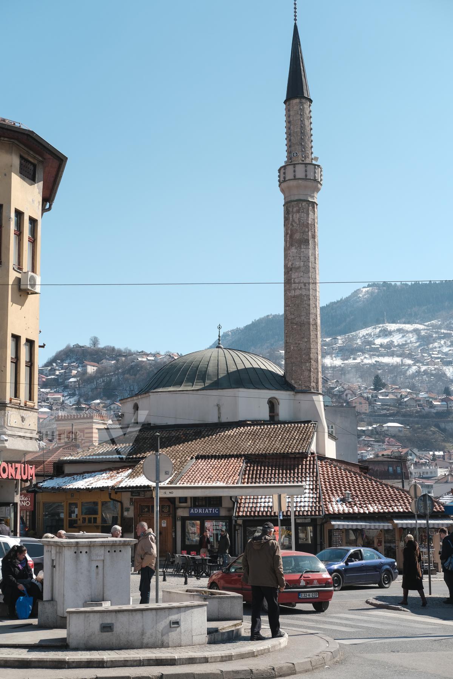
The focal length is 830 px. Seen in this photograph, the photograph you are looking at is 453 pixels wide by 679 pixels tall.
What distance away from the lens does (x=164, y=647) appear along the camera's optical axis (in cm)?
1019

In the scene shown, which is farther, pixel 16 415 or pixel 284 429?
pixel 284 429

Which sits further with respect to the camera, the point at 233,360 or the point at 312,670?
the point at 233,360

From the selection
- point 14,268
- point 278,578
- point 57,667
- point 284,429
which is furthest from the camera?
point 284,429

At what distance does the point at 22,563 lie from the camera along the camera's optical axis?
12.8m

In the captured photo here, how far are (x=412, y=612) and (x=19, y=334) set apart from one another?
12.7m

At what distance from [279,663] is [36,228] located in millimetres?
17165

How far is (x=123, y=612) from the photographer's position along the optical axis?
32.8ft

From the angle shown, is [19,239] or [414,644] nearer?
[414,644]

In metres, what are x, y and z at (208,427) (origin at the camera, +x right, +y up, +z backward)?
(-0.84, -4.26, -40.03)

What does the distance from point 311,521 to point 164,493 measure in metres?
5.89

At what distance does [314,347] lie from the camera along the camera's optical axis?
4275 cm

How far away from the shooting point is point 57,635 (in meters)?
10.6

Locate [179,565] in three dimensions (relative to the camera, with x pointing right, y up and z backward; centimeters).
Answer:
(-150, -720, -2652)

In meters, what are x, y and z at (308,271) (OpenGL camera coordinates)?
(4.16, 3.49, -42.41)

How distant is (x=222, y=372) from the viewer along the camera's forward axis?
42750 mm

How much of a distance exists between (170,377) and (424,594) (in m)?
27.1

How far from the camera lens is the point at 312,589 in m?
16.1

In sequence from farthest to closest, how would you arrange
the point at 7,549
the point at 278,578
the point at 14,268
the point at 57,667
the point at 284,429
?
the point at 284,429, the point at 14,268, the point at 7,549, the point at 278,578, the point at 57,667

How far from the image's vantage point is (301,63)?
4522cm

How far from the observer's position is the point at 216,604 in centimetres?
1221

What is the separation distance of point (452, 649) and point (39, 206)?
17.6m

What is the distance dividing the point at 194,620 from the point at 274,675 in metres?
1.45
